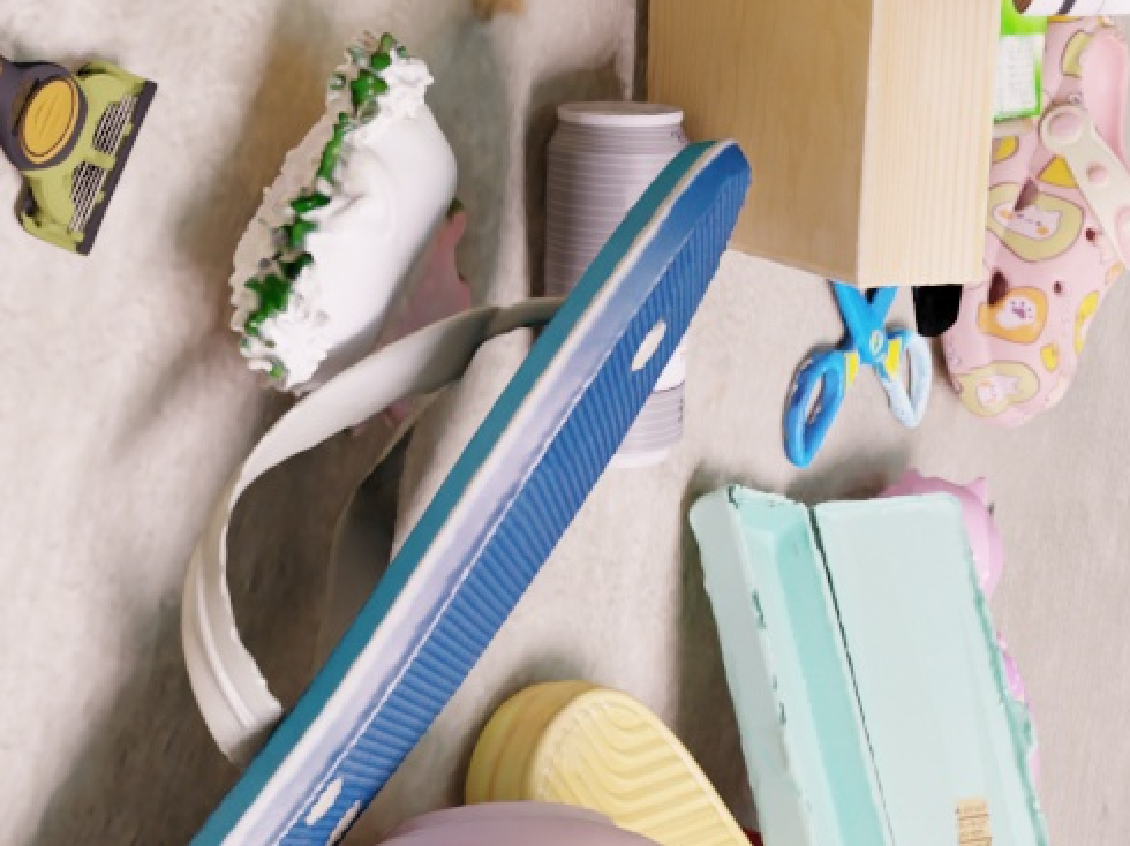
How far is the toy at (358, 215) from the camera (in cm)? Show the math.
Opposite edges: (425, 62), (258, 374)
Actual size ≈ 9.2 cm
Size in the image = √((425 - 258)² + (374 - 62)²) = 354 px
Focal length ≈ 2120 px
Distance from the camera = focal length × actual size / size in the image = 2120 × 9.2 / 354 = 55.1 cm
